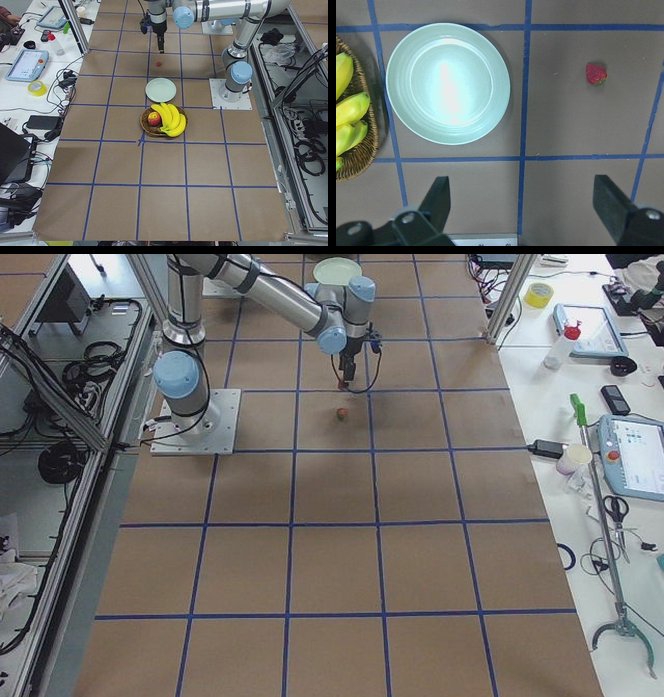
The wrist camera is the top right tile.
Could you tell me the width of the strawberry at (596, 74) in inches? Digits only.
Answer:
1.3
Give me the range from the camera to the strawberry at (596, 74). Use inches. Digits only.
Answer:
15.1
